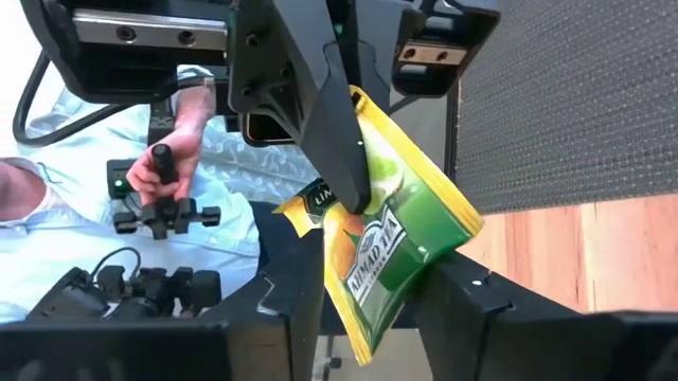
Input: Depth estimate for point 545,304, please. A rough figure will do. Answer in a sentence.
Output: The camera is separated from point 545,304 by 6 cm.
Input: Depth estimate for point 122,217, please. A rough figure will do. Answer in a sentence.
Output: The camera is separated from point 122,217 by 46 cm.
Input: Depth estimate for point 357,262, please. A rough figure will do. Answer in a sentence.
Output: The camera is separated from point 357,262 by 11 cm.
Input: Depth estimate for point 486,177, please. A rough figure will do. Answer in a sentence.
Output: The camera is separated from point 486,177 by 39 cm.
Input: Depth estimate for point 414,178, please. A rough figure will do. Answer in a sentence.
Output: The camera is separated from point 414,178 by 9 cm.
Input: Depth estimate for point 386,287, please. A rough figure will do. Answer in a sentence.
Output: The camera is separated from point 386,287 by 9 cm.
